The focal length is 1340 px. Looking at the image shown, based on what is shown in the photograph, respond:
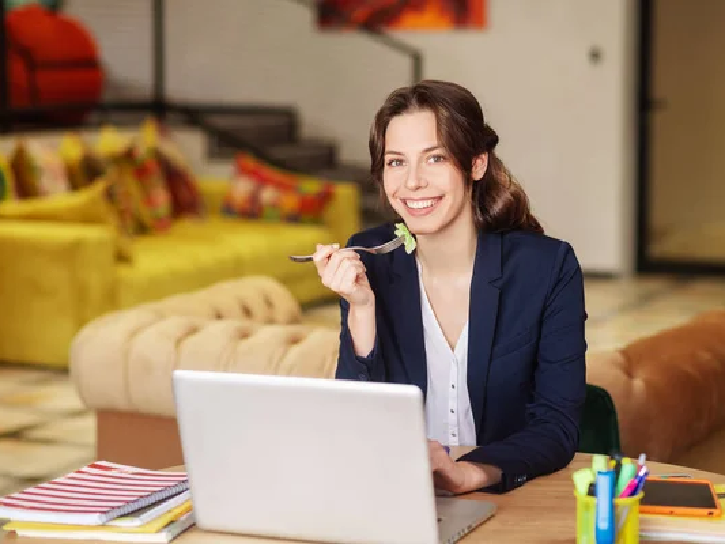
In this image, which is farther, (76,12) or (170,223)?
(76,12)

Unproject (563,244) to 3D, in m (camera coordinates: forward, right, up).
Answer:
(2.34, 0.35, 0.05)

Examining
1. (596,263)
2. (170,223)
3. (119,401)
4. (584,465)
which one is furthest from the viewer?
(596,263)

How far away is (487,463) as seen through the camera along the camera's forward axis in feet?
6.40

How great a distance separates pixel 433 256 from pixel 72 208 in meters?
4.11

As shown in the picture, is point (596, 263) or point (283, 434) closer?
point (283, 434)

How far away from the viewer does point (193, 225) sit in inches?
296

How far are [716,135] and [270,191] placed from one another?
3077 mm

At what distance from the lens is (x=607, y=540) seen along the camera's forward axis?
1621mm

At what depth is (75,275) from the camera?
590 cm

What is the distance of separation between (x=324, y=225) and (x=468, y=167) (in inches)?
220

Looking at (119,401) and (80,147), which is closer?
(119,401)

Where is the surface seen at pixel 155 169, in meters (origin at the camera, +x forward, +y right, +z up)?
(7.27, -1.12, 0.55)

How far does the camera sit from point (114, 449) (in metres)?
3.39

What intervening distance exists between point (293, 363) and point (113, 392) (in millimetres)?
516

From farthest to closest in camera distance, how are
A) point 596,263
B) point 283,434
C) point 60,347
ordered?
point 596,263 > point 60,347 > point 283,434

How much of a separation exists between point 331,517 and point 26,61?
680 centimetres

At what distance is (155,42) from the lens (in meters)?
8.73

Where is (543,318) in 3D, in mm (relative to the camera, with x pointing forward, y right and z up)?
(2259, 305, -79)

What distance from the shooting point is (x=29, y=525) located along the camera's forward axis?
5.84ft

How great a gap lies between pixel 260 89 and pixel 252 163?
1772 mm

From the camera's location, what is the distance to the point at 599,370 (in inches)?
118

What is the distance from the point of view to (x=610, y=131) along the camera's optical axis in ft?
28.0
